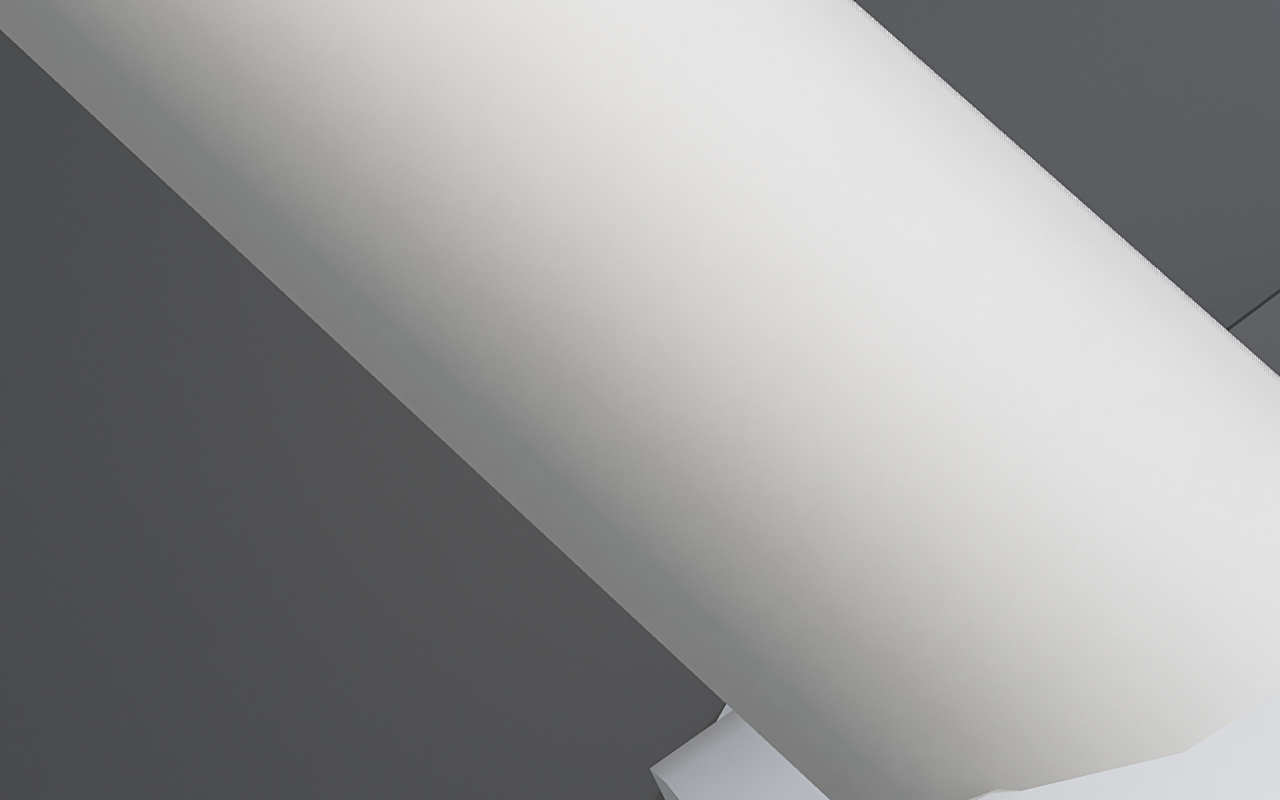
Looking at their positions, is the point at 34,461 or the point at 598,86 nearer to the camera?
the point at 598,86

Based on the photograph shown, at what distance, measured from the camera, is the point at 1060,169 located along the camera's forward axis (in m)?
1.169

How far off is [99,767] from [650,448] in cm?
52.9

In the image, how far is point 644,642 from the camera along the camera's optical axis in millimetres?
1153

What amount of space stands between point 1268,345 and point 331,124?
0.478 m

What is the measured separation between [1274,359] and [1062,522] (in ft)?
1.564

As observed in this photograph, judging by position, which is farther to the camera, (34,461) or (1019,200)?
(34,461)

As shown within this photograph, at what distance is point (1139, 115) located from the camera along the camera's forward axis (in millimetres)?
1171

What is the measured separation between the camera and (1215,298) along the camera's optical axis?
1164mm

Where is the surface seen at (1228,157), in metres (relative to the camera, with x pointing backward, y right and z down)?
(-1.169, 0.138, -0.057)

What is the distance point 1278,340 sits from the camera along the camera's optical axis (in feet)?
3.593

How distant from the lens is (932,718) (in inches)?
24.87

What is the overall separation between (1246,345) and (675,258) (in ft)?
1.558

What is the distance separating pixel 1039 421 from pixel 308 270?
0.104 m

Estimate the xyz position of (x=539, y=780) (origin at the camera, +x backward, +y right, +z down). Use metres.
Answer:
(-1.148, -0.023, 0.088)

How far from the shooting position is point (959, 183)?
646 mm

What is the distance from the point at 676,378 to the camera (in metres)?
0.638

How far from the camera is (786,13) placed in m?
0.656

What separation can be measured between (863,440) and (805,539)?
15 mm

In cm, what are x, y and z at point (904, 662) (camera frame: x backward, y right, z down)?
(-63.2, 3.3, 3.3)
